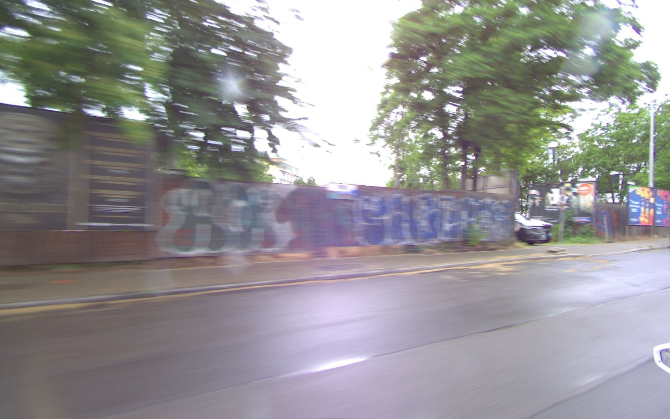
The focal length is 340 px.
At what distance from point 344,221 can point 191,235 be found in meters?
4.84

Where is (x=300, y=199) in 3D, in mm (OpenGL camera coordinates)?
(-1160, 376, -10796)

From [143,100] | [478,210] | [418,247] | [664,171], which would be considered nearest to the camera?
[143,100]

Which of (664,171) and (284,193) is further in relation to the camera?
(664,171)

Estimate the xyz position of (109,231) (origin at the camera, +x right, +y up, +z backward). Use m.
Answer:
(-5.47, -0.45, -8.25)

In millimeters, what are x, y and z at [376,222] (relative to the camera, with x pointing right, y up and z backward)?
(1377, -358, -12311)

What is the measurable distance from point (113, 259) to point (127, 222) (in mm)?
919

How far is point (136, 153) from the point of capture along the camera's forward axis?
851 cm

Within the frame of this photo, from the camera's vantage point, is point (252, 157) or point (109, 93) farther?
point (252, 157)

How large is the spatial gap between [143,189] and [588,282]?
10.4 m

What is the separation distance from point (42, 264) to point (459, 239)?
43.7 feet

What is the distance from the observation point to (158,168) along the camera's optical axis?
8.76 m

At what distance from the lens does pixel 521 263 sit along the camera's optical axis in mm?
9646

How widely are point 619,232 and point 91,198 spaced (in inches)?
1114

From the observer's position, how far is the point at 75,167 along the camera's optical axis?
25.8 ft

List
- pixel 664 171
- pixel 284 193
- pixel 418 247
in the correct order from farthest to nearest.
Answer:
pixel 664 171 → pixel 418 247 → pixel 284 193

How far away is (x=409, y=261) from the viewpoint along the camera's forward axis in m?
9.71

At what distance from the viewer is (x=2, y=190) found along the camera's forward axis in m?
7.25

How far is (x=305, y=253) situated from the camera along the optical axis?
34.1ft

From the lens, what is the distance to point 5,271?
6629mm

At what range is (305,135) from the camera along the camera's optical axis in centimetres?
1155

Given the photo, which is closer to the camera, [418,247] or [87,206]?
[87,206]

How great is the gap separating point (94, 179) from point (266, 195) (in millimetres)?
4186
